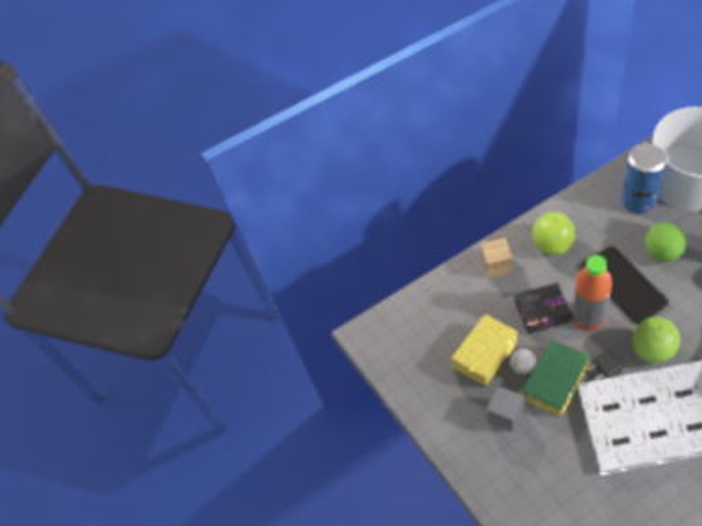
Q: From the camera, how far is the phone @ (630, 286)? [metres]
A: Approximately 1.34 m.
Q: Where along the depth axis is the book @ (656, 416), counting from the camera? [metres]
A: Approximately 1.18 m.
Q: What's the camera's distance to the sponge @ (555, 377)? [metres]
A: Approximately 1.24 m.
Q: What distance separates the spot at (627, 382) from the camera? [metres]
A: Approximately 1.22 m.
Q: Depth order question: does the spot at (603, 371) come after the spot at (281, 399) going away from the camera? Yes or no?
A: No.
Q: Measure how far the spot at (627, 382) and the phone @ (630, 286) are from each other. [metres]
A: Approximately 0.20 m.
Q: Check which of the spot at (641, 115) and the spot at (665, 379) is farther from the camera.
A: The spot at (641, 115).
